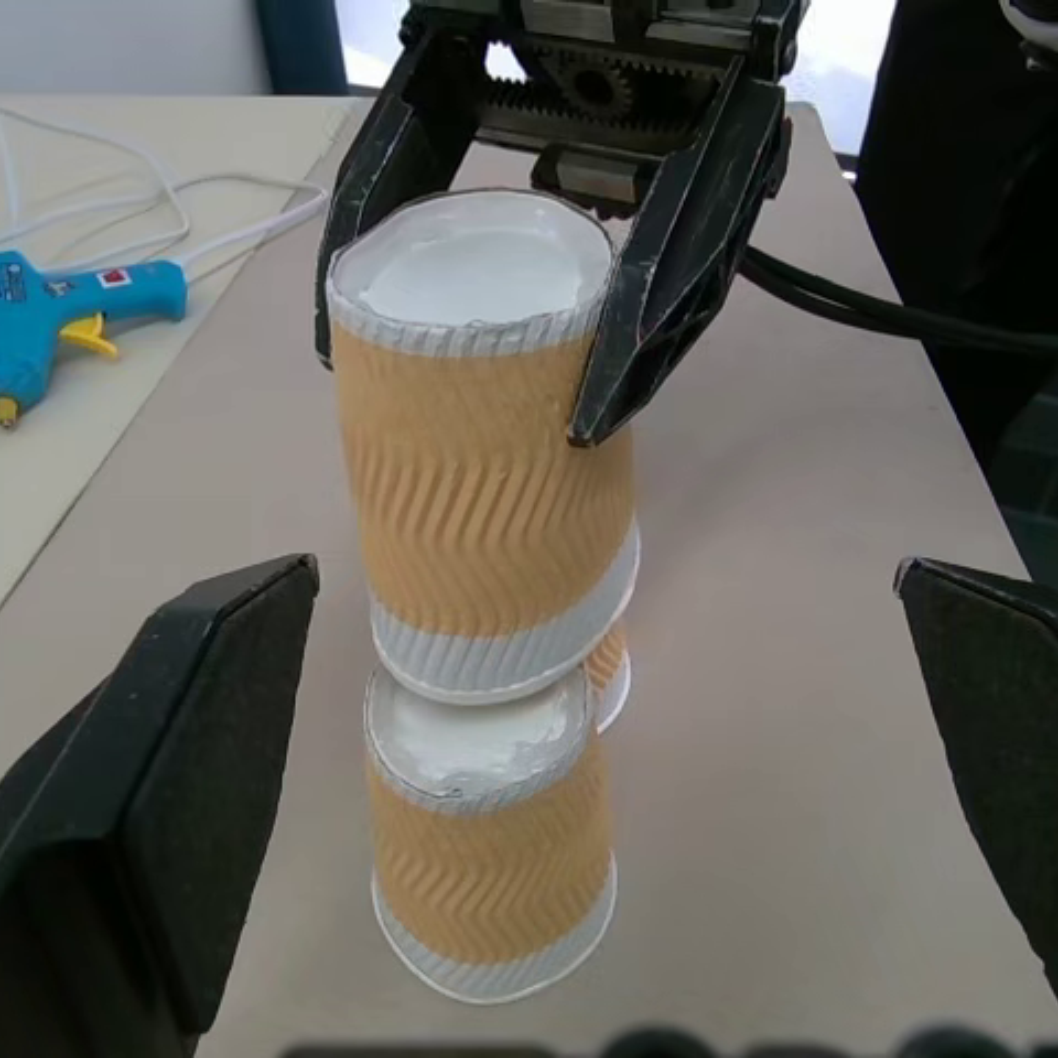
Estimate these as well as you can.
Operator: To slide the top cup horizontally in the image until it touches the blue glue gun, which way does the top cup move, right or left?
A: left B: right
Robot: A
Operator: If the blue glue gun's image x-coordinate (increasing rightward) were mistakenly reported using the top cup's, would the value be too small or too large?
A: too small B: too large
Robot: B
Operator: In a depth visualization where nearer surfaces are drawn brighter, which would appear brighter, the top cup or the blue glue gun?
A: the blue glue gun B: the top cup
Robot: B
